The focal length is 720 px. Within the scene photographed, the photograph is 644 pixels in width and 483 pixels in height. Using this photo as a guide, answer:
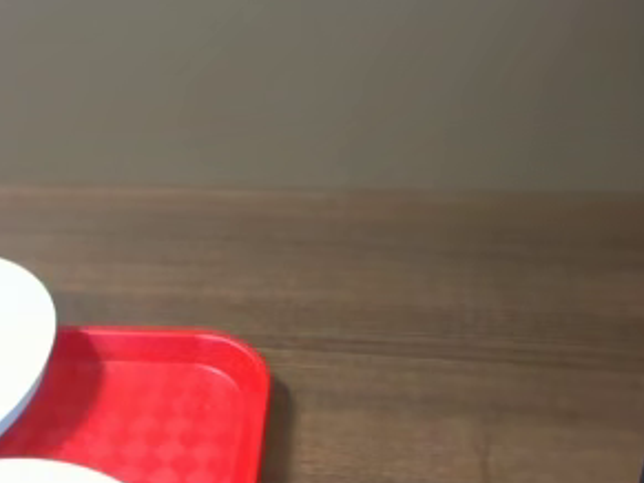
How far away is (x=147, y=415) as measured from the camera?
0.370 metres

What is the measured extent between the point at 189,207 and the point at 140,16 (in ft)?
0.522

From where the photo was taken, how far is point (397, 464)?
13.66 inches

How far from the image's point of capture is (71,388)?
387 millimetres

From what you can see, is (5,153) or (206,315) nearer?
(206,315)

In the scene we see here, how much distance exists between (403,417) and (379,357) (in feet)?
0.163

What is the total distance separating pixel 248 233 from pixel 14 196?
0.224m

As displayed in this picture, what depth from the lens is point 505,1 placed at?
544mm

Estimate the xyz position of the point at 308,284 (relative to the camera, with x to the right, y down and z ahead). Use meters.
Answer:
(-0.010, 0.029, 0.489)

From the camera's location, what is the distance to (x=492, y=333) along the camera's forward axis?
44.1 cm

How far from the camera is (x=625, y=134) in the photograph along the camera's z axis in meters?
0.593

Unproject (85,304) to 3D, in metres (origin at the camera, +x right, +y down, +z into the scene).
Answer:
(-0.155, 0.041, 0.466)

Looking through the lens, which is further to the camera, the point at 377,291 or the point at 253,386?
the point at 377,291

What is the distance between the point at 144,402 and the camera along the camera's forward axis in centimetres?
37.8

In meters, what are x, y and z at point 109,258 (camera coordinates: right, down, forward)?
(-0.156, 0.012, 0.520)

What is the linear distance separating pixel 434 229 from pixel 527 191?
11.4cm

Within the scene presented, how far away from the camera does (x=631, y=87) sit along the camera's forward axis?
1.878ft

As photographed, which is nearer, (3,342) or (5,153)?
(3,342)

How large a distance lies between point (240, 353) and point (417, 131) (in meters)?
0.283

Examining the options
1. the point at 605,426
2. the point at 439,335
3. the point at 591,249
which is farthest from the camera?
the point at 591,249

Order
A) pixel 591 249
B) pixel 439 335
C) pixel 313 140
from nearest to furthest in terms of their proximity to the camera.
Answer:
pixel 439 335 → pixel 591 249 → pixel 313 140

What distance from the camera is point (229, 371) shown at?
1.298 feet

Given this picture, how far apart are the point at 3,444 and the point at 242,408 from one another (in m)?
0.118
